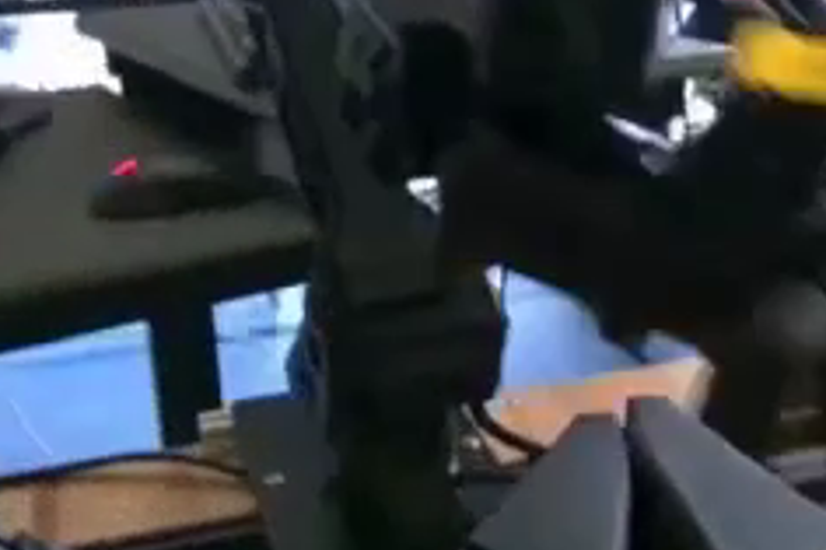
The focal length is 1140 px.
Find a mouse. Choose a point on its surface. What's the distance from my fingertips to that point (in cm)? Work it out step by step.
Where the fingertips would meet: at (632, 441), depth ≈ 10.9 cm
Mouse: at (169, 187), depth ≈ 86.1 cm
Ahead = object depth − fingertip depth = 86.1 − 10.9 = 75.2 cm
Right of the fingertips ≈ -27.8 cm
Down from the fingertips ≈ -6.4 cm
Distance = √(ahead² + right² + down²) = √(75.2² + (-27.8)² + (-6.4)²) = 80.4 cm
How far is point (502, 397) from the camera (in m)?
0.702
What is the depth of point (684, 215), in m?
0.317
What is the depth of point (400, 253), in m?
0.472
